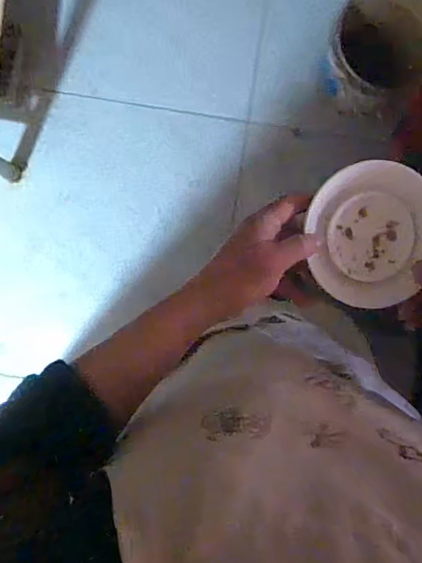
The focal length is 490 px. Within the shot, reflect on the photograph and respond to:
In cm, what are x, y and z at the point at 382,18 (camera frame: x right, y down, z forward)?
(39.1, -60.0, 110.1)

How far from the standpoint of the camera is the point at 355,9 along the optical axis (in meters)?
1.120

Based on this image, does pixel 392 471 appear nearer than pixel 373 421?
Yes

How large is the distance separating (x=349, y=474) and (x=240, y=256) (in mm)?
205

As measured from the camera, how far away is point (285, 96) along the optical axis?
1309 mm

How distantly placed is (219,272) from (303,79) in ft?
3.323

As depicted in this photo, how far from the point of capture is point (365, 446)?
0.325 meters

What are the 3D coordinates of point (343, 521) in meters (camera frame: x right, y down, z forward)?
(0.069, 0.124, 0.255)

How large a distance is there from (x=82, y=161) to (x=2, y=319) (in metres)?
0.544

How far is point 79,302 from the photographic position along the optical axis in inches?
59.23

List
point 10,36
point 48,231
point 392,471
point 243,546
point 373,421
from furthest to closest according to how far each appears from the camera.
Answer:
point 48,231
point 10,36
point 373,421
point 392,471
point 243,546

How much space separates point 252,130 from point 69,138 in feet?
1.709

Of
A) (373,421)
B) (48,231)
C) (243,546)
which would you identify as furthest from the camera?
(48,231)

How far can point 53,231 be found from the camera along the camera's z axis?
145.2 cm

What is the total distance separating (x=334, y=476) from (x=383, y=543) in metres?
0.047

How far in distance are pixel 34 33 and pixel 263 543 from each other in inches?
56.41

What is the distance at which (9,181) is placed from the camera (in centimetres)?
138.6

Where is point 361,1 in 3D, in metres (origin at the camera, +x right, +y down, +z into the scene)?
(0.346, -0.642, 1.106)

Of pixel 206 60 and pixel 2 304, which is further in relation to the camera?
pixel 2 304

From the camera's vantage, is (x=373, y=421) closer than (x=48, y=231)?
Yes

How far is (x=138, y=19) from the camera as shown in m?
1.330

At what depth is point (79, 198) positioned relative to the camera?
1.416 metres

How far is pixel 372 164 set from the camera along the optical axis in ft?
1.484
